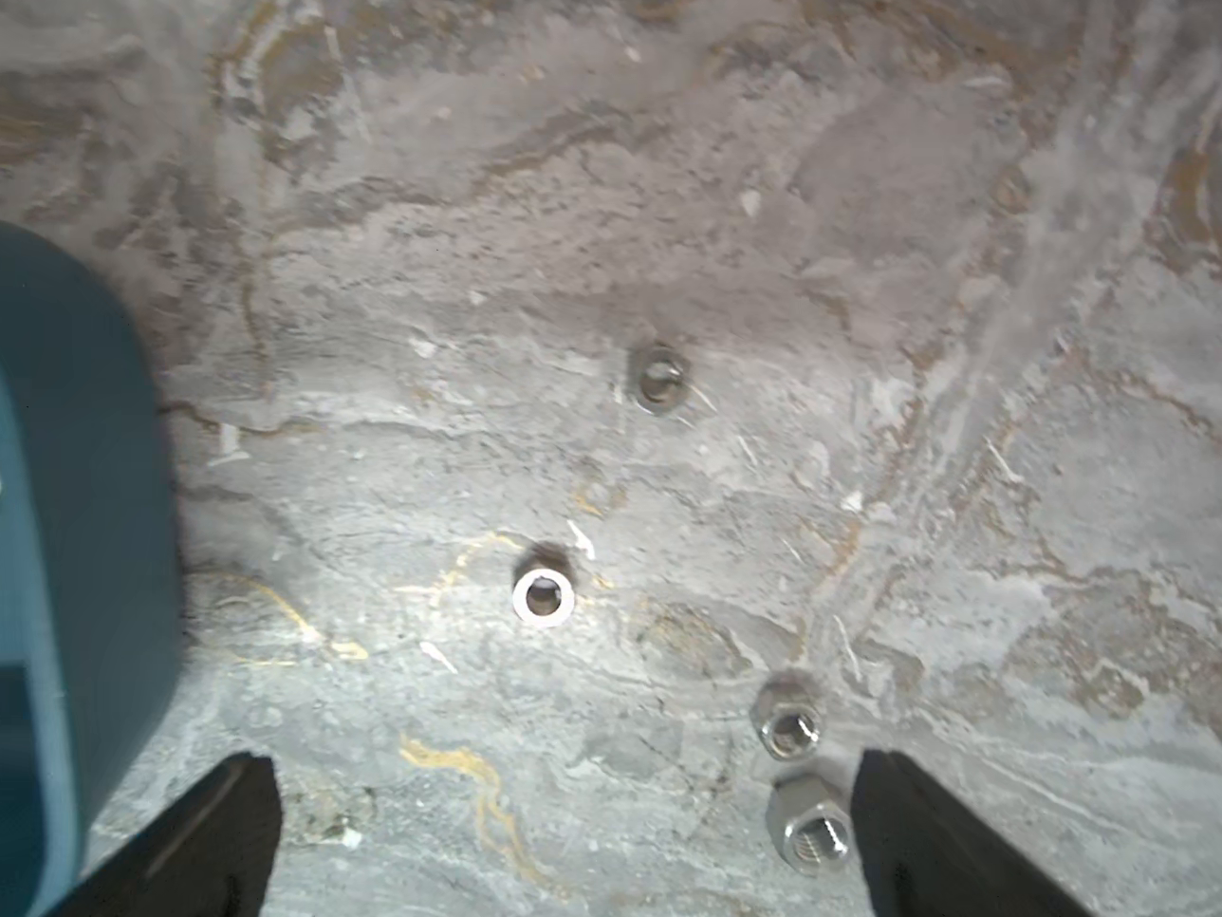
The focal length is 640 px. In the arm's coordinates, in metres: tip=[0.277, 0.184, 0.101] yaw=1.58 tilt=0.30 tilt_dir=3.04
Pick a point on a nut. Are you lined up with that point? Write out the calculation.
Nut: pixel (806, 813)
Where the gripper would land: (564, 555)
Error right in the picture ≈ 0.073 m
Error up in the picture ≈ -0.074 m
Picture right, in the arm's axes = (cos(yaw), sin(yaw)) = (cos(1.58), sin(1.58)) = (-0.009, 1.000)
Picture up, in the arm's axes = (-sin(yaw), cos(yaw)) = (-1.000, -0.009)
Move = error right * picture right + error up * picture up = 0.073 * (-0.009, 1.000) + (-0.074) * (-1.000, -0.009) = (0.073, 0.074) m
Goal = tip + move = (0.277, 0.184) + (0.073, 0.074) = (0.350, 0.258) m
Length of the move = sqrt(0.073^2 + 0.074^2) = 0.104 m
Lined up (within 0.02 m)? 0.104 >= 0.02, so no
